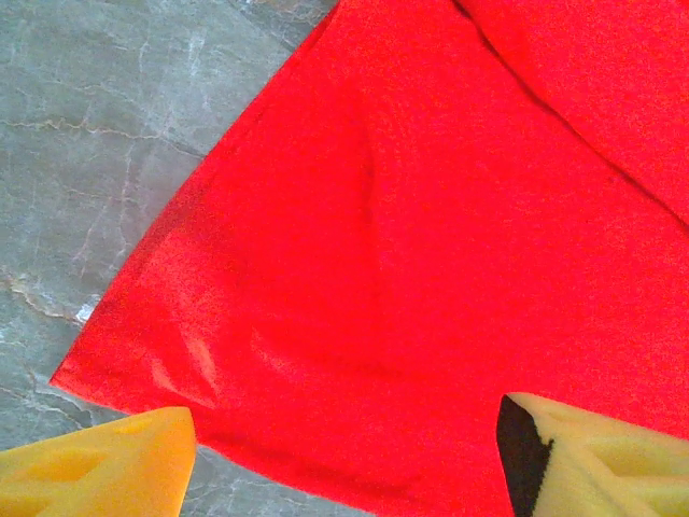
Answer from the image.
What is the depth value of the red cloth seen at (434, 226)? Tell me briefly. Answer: 0.172 meters, roughly.
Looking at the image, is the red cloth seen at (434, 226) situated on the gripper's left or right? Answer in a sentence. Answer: For the red cloth seen at (434, 226), it's right.
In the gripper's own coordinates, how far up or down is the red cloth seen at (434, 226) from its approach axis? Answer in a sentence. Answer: Moving 0.009 meters up aligns it.
